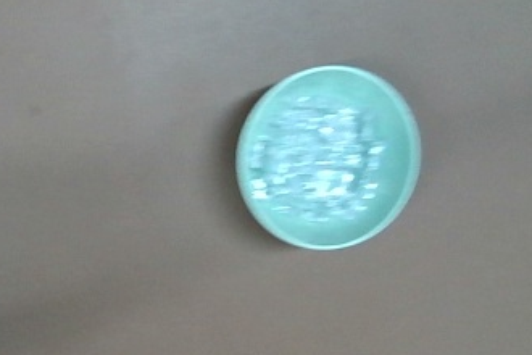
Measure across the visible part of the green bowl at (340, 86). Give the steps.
Physical span ≈ 13.6 cm
Edges: (328, 66), (328, 249)
Span in pixels = 249 − 66 = 183 px
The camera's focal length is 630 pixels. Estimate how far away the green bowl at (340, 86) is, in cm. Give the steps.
Depth = focal length × physical span ÷ span in pixels = 630 × 13.6 ÷ 183 = 46.8 cm
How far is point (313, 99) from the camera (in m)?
0.480
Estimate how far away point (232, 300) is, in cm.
51.9
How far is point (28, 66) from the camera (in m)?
0.470
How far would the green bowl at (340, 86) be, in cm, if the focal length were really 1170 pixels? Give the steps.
Depth = focal length × physical span ÷ span in pixels = 1170 × 13.6 ÷ 183 = 87.0 cm
